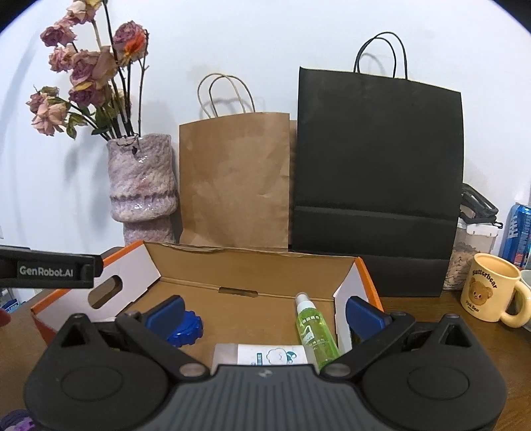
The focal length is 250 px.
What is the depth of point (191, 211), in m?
0.434
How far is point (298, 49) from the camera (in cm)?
35.0
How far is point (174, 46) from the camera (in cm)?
37.8
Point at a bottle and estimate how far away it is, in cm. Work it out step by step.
Pixel: (314, 333)
Endpoints: (299, 335), (326, 323)
Size in the image = sqrt((326 - 299)^2 + (335 - 323)^2) = 30 px
Real size ≈ 3.0 cm
Distance = focal length * real size / size in the image = 250 * 3.0 / 30 = 25.0 cm
